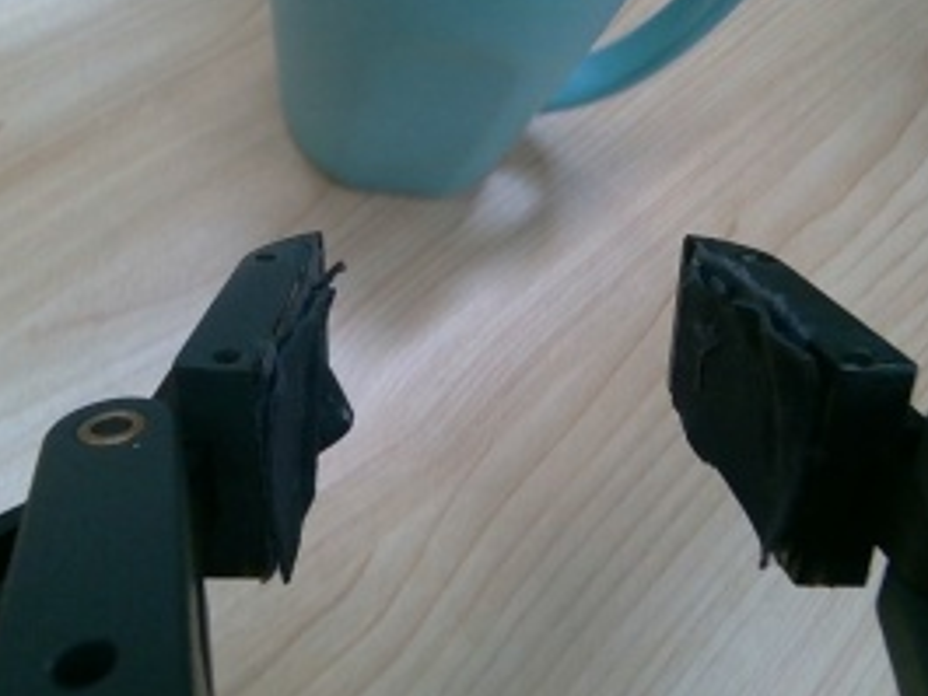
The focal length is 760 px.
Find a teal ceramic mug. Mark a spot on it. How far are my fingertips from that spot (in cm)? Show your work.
Where the fingertips would meet: at (495, 297), depth: about 11.2 cm
Teal ceramic mug: at (435, 36), depth: about 15.7 cm
Ahead = object depth - fingertip depth = 15.7 - 11.2 = 4.5 cm
Right of the fingertips: about -0.8 cm
Down from the fingertips: about -5.3 cm
Distance = sqrt(ahead^2 + right^2 + down^2) = sqrt(4.5^2 + (-0.8)^2 + (-5.3)^2) = 7.0 cm
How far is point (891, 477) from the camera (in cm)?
7.4
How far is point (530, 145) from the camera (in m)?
0.24
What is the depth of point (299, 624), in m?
0.17
